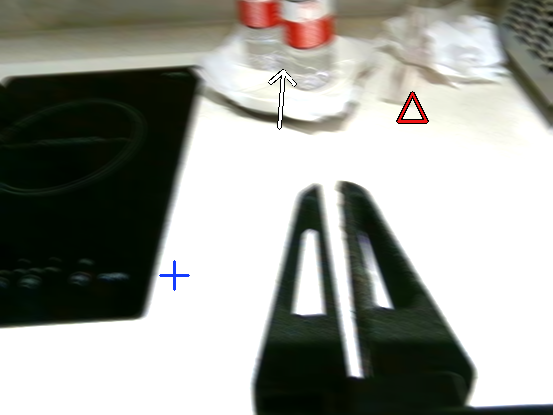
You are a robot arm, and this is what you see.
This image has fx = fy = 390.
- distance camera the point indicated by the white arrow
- It's 0.56 meters away.
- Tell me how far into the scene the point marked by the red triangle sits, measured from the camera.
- The camera is 0.52 meters from the point marked by the red triangle.
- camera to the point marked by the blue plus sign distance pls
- Estimated at 0.38 meters.
